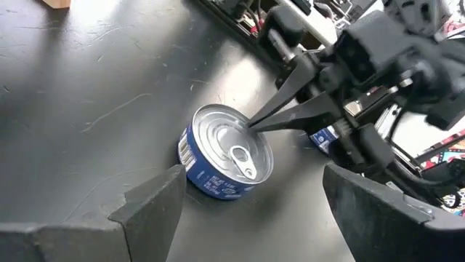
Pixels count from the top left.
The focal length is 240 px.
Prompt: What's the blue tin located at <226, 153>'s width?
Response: 2.8 in

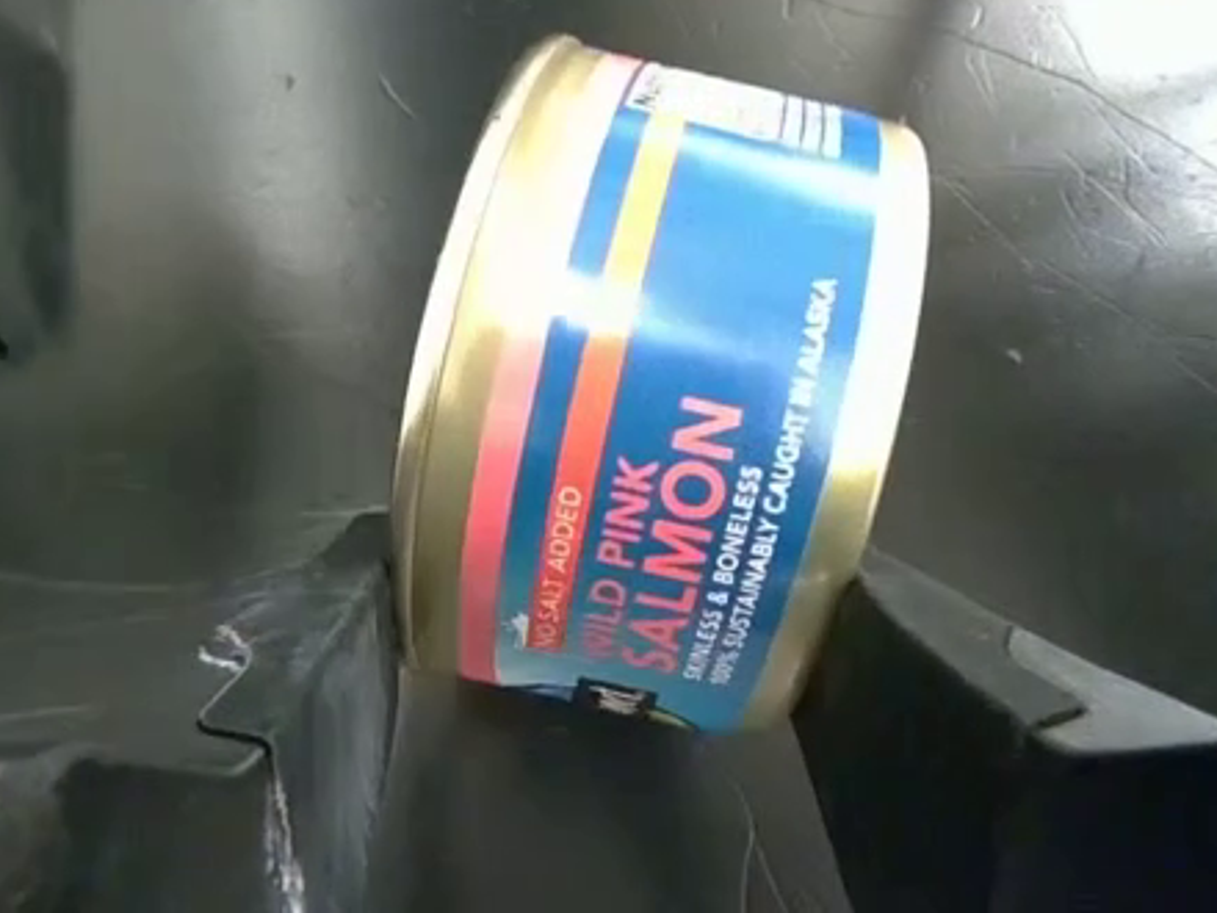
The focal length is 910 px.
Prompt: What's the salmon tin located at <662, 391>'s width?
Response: 1.8 in

